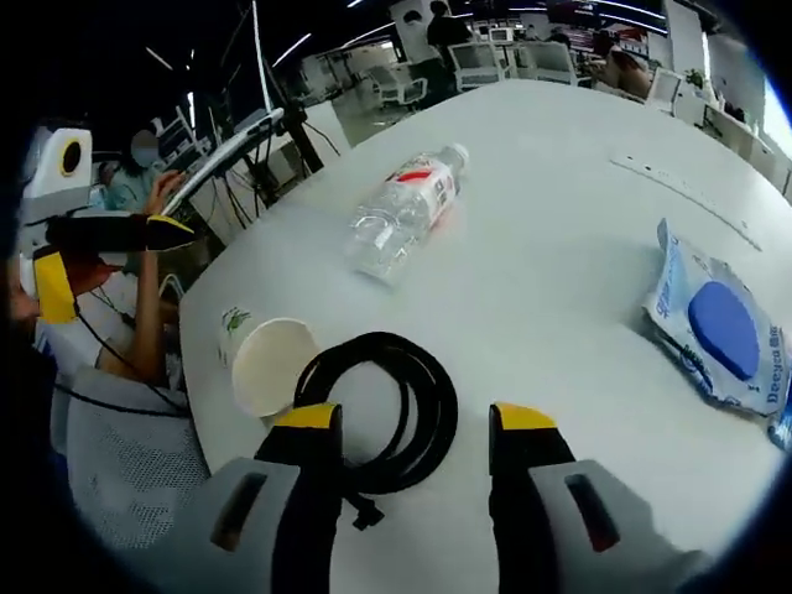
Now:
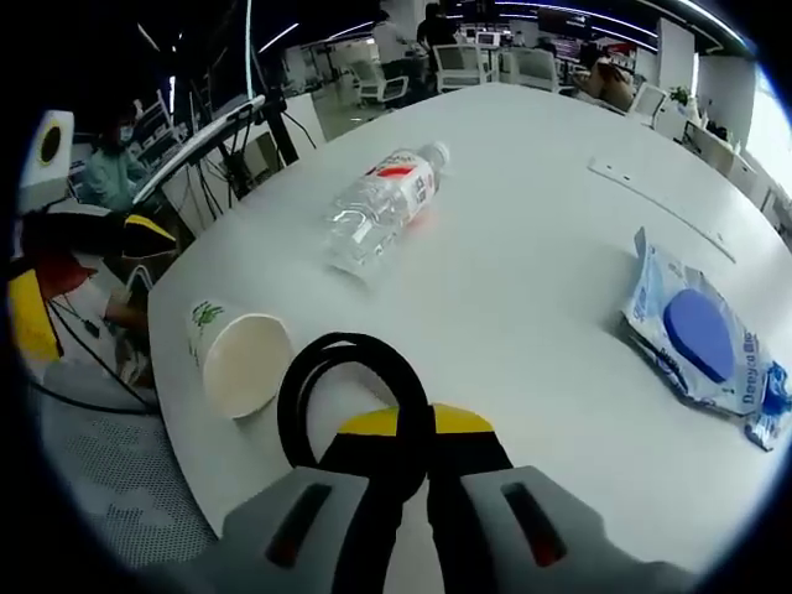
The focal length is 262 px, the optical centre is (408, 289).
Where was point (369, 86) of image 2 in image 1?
[389, 89]
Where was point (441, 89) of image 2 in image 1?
[460, 89]
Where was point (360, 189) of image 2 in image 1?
[381, 195]
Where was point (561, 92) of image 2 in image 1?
[579, 83]
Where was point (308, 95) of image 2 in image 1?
[329, 103]
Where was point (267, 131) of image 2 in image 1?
[290, 141]
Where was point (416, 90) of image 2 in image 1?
[436, 91]
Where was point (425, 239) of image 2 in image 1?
[446, 241]
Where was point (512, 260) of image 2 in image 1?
[533, 258]
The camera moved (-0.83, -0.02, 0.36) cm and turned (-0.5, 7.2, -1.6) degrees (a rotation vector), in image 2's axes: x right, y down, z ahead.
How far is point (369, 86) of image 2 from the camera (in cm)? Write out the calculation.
Match in image 1: (389, 89)
Lens distortion: too large to triangulate
Depth ~ 228.5 cm
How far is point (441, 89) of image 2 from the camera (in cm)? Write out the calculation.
Match in image 1: (460, 89)
Lens distortion: too large to triangulate
Depth ~ 212.6 cm
